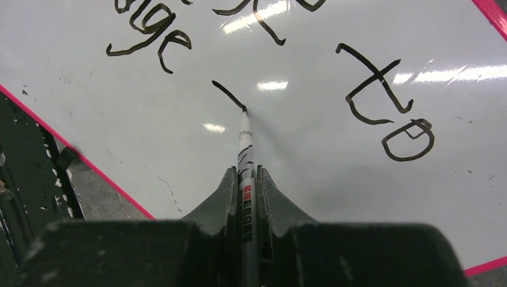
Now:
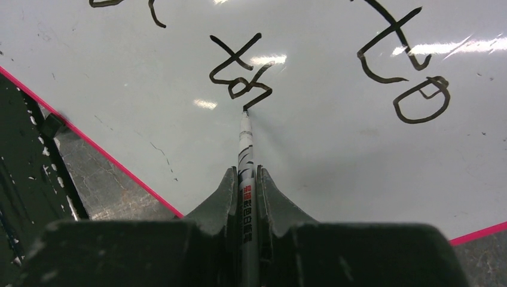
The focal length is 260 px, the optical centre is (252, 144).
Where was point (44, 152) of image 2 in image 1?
[57, 183]
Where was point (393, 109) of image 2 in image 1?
[382, 147]
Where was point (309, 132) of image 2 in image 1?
[305, 168]
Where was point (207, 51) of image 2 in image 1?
[209, 94]
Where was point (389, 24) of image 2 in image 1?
[373, 73]
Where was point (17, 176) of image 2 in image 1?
[30, 207]
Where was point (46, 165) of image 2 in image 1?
[58, 195]
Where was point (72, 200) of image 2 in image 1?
hidden
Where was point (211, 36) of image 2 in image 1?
[212, 81]
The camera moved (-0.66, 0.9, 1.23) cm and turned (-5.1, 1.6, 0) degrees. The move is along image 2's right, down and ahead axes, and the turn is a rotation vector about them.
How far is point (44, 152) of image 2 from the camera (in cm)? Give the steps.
Match in image 1: (57, 183)
Lens distortion: small
With the camera's turn undone = (57, 183) rotated by (5.1, -1.6, 0) degrees = (47, 160)
Disparity in y = 160 - 152 = 8 px, too small to triangulate
Depth by eye ≈ 26.0 cm
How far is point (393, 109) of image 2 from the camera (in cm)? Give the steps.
Match in image 1: (382, 147)
Lens distortion: small
With the camera's turn undone = (382, 147) rotated by (5.1, -1.6, 0) degrees = (373, 124)
Disparity in x = 373 - 393 = -20 px
Pixels from centre = 373 - 252 = 121 px
Depth = (focal length * move right - pixels from centre * move ahead) / disparity = (260 * (-0.66) - 121 * 1.23) / (-20) = (-171.6 - 148.83) / (-20) = -320.43 / (-20) = 16.0 cm
